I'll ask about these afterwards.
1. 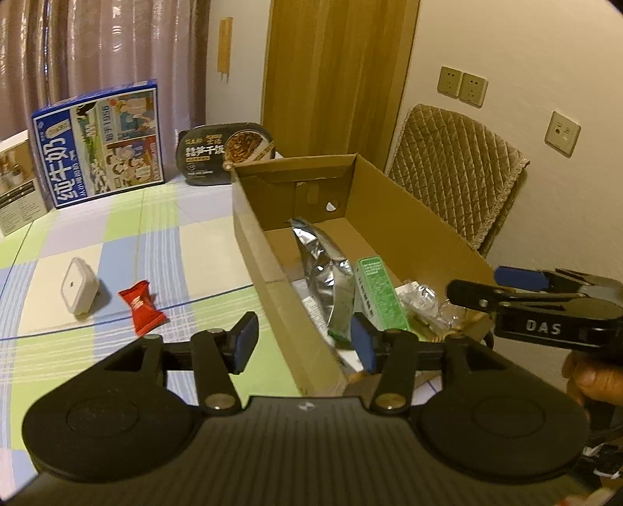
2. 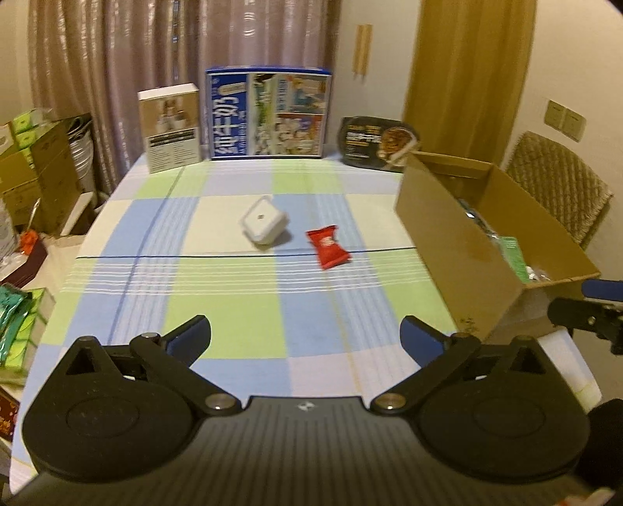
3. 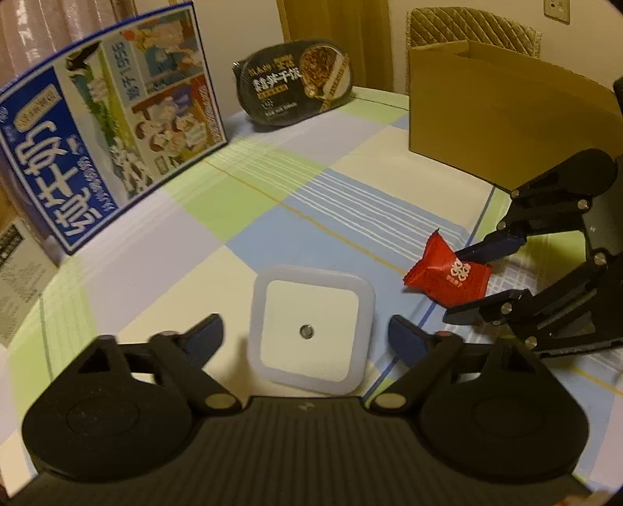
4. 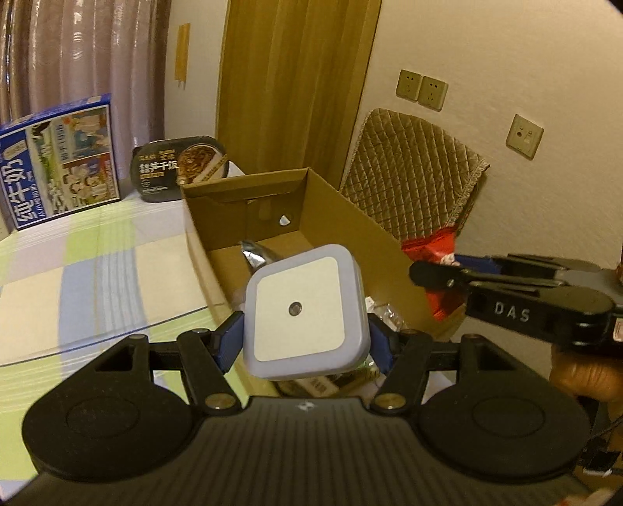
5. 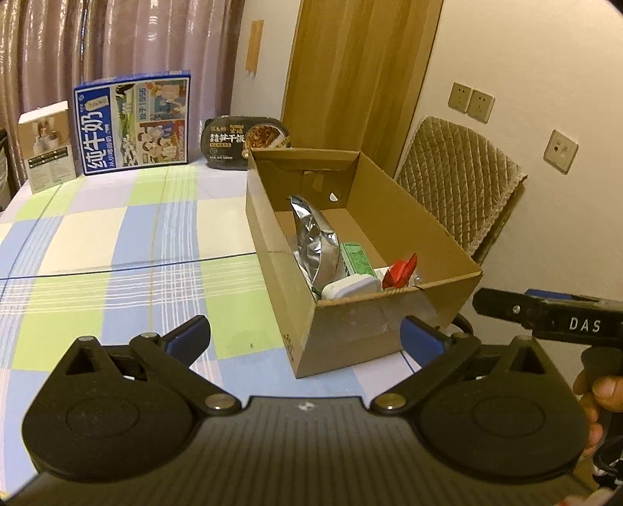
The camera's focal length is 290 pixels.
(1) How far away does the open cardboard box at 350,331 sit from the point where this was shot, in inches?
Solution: Estimated at 10.3 inches.
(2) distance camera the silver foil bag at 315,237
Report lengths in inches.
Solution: Close to 14.7 inches.
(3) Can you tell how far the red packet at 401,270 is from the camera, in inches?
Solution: Its depth is about 13.3 inches.
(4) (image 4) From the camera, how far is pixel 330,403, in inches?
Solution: That's 2.4 inches.
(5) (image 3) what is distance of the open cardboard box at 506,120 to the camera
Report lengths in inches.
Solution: Estimated at 8.1 inches.
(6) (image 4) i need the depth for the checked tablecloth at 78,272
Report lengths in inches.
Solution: About 14.6 inches.
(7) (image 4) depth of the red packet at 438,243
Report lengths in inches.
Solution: The red packet at 438,243 sits about 7.9 inches away.
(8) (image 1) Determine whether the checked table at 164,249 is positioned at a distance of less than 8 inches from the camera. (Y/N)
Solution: N
